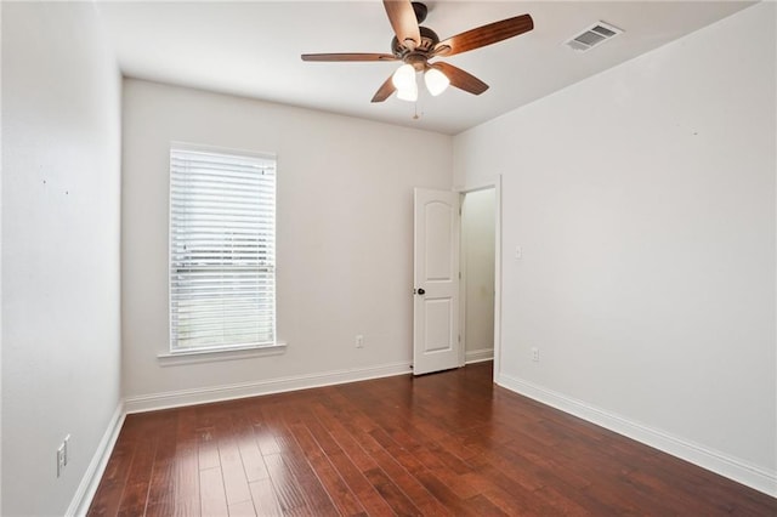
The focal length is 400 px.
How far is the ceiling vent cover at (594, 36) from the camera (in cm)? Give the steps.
Endpoints: (571, 47), (614, 26)
True size ~ 32.6 cm
Size in the image = sqrt((614 - 571)**2 + (47 - 26)**2) = 48 px
Depth = focal length * true size / size in the image = 400 * 32.6 / 48 = 271.7 cm
